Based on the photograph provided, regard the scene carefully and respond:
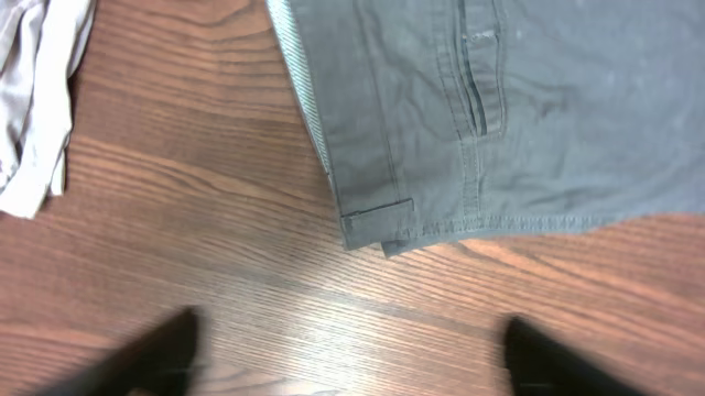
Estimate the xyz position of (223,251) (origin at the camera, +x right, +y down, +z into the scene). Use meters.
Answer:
(-0.101, 0.041, 0.278)

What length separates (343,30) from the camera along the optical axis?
0.24 metres

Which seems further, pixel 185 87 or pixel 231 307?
pixel 231 307

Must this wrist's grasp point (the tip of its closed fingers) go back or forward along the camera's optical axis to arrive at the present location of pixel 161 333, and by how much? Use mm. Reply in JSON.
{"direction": "back", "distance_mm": 17}

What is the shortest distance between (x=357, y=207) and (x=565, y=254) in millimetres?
170

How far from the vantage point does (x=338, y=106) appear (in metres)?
0.25

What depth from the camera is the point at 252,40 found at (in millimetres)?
243

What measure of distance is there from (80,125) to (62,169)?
35mm

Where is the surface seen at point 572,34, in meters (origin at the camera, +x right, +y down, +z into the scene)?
(0.151, -0.114, 0.244)

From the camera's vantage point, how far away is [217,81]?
249mm

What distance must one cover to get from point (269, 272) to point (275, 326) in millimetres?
48

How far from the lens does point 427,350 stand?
0.988 ft

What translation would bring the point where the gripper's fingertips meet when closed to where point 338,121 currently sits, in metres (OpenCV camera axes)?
(-0.010, -0.089, 0.161)

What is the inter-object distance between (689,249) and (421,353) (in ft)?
0.75

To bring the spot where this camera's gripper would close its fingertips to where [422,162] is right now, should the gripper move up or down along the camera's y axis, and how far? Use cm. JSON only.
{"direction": "up", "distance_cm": 6.1}

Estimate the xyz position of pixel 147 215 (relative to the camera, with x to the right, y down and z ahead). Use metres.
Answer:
(-0.157, 0.012, 0.270)

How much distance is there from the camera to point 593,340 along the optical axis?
0.989ft

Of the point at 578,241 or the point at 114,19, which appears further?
the point at 578,241

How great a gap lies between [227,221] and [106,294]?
120 millimetres

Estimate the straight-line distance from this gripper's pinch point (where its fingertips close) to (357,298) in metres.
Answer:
0.20

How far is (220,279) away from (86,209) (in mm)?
113

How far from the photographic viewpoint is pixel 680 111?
257 millimetres

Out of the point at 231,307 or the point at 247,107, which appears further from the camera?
the point at 231,307

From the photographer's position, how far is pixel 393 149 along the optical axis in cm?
26.1

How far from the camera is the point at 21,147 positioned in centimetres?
24.1
